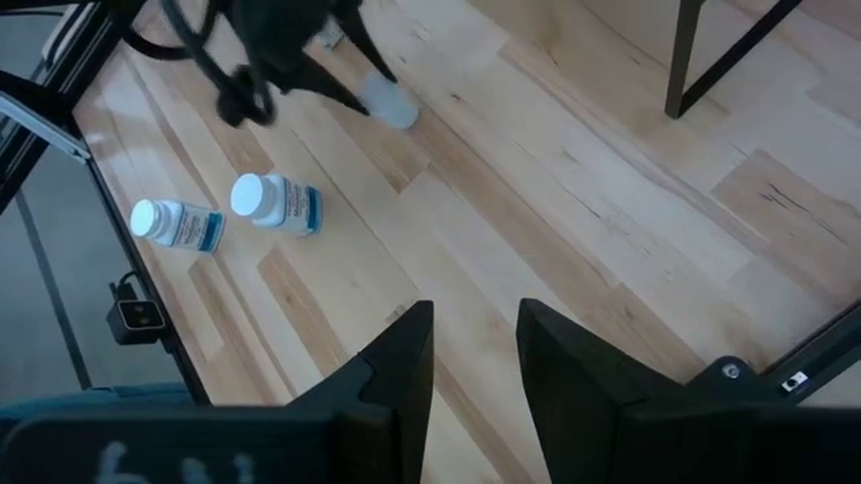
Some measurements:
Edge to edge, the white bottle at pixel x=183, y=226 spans 5 cm.
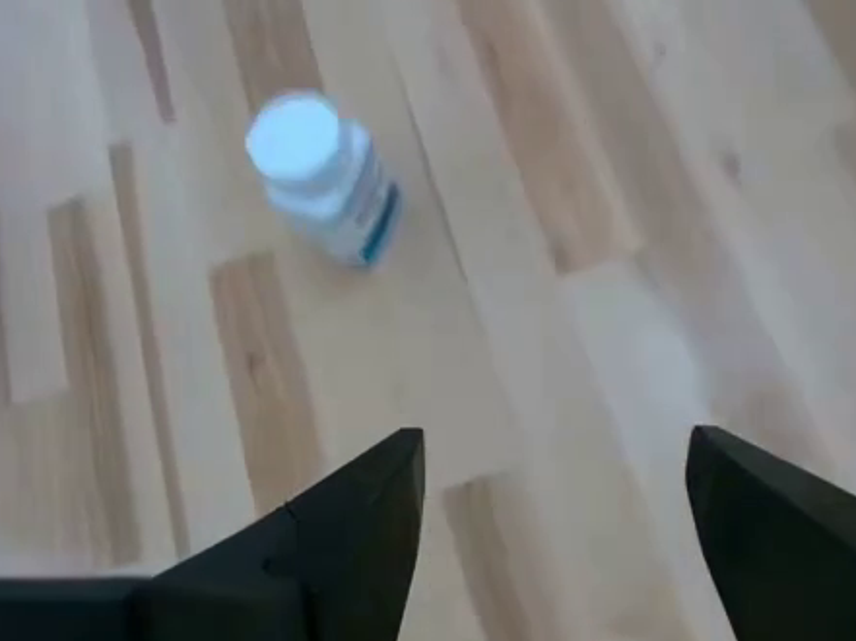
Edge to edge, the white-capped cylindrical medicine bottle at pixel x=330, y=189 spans 5 cm.
